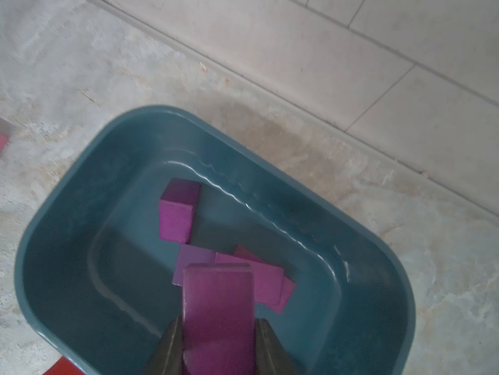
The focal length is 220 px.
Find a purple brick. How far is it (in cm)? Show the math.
Pixel: (218, 287)
Edges: (182, 325), (254, 325)
Size in the image = 254 - 182 = 72 px
Real size ≈ 2.6 cm
Distance from the camera = focal length · real size / size in the image = 220 · 2.6 / 72 = 7.9 cm
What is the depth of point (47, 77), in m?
0.238
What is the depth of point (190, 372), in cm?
7.4
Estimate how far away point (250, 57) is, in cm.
21.1
